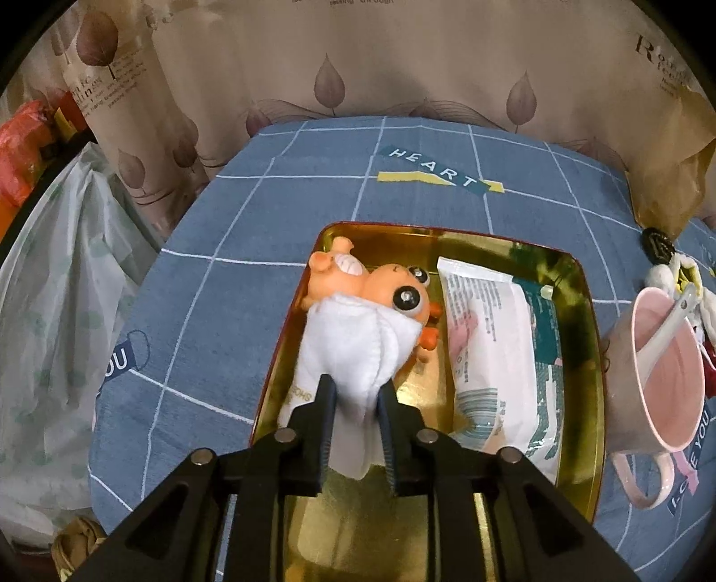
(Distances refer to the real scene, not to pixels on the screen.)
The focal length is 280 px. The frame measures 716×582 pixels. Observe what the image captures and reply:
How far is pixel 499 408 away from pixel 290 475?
9.5 centimetres

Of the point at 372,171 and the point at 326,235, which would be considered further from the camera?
the point at 372,171

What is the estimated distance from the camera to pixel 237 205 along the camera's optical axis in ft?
0.874

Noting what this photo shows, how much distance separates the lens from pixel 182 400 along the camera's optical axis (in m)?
0.172

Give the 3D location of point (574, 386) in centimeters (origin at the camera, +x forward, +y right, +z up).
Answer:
(12.1, 13.5, -4.7)

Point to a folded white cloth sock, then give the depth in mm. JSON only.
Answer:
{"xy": [354, 354], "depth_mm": 116}

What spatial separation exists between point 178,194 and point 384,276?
1.838 feet

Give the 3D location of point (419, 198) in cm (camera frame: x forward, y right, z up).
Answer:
(24.1, 6.3, 10.4)

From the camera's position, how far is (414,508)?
0.409ft

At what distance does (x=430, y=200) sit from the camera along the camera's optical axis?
0.239 m

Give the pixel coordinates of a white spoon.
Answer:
(662, 340)

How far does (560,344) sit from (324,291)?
0.160 m

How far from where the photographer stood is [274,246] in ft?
0.764

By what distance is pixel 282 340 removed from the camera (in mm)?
134

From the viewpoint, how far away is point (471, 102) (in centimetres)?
28.3

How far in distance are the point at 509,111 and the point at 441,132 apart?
0.125 metres

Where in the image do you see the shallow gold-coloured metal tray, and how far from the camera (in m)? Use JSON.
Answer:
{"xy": [586, 358], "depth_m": 0.115}

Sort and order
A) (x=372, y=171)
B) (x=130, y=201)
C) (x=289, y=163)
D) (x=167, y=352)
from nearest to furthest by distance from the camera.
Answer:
(x=167, y=352) < (x=372, y=171) < (x=289, y=163) < (x=130, y=201)

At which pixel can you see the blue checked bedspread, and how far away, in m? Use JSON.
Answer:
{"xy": [215, 314], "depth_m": 0.206}

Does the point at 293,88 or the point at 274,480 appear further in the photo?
the point at 293,88

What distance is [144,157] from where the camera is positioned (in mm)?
334
